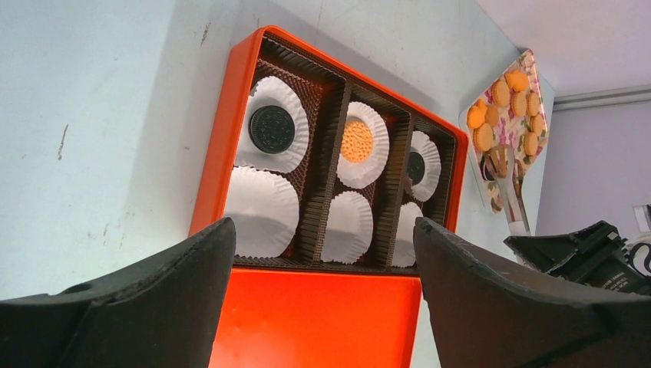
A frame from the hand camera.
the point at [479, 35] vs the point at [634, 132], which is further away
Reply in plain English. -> The point at [634, 132], it's more distant.
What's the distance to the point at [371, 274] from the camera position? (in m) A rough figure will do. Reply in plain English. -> Its depth is about 0.35 meters.
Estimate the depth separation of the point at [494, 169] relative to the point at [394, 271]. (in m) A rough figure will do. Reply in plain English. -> Approximately 0.21 meters.
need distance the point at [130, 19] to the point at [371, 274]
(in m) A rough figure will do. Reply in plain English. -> roughly 0.32 meters
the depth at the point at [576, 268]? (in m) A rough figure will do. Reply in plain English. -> 0.42 meters, roughly.
